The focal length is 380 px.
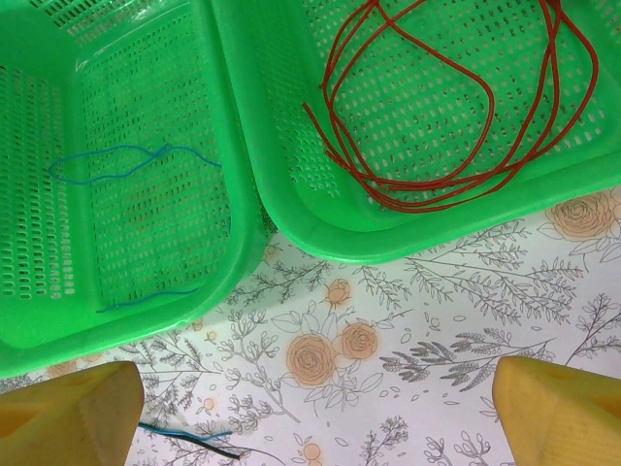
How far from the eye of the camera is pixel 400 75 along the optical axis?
303 mm

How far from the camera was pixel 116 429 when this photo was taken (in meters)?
0.083

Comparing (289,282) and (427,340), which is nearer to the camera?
(427,340)

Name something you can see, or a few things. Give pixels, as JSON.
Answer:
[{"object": "red cable", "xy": [442, 187]}, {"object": "thin blue cable", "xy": [107, 175]}]

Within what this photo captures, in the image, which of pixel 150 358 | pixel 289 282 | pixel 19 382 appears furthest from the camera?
pixel 19 382

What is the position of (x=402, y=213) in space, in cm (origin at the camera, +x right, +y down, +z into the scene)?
(6.6, -1.5, 28.2)

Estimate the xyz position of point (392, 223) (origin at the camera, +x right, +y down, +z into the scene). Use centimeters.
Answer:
(5.9, -0.7, 28.2)

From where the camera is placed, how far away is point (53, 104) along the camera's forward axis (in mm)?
408

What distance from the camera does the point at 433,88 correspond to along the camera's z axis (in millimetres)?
292

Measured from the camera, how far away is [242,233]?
21.8cm

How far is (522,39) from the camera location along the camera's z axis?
0.276 metres

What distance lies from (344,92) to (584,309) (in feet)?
0.772

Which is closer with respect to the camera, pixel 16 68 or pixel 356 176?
pixel 356 176

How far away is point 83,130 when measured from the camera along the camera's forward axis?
1.357 ft

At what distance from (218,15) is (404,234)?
0.193m

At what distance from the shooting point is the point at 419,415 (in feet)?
0.848

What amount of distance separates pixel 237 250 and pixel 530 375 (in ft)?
0.541

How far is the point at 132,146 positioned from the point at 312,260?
22.5 centimetres
